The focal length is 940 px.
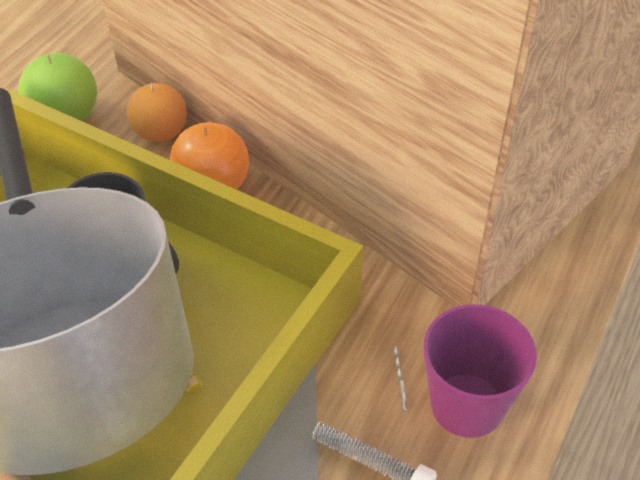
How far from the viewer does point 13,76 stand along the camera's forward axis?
104.4cm

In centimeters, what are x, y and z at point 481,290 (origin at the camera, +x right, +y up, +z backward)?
(13.9, -4.4, -80.7)

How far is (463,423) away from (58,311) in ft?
1.16

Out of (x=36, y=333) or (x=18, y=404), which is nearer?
(x=18, y=404)

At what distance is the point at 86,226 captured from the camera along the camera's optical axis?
0.77 metres

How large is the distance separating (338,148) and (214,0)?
0.17 m

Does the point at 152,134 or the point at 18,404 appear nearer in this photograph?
the point at 18,404

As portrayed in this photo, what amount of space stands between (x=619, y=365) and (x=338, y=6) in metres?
1.40

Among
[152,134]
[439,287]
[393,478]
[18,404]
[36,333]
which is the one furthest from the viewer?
[152,134]

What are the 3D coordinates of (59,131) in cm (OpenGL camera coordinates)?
(-24.8, 10.3, -89.2)

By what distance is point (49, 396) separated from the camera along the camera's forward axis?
2.017 feet

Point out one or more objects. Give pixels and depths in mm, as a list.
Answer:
- bolt (369, 455): 720 mm

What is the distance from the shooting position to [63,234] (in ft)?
2.53

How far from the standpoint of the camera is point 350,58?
736 millimetres

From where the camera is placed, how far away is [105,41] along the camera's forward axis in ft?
3.55

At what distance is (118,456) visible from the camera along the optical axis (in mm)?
740

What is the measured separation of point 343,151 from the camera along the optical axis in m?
0.82

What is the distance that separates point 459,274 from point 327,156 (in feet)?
0.52
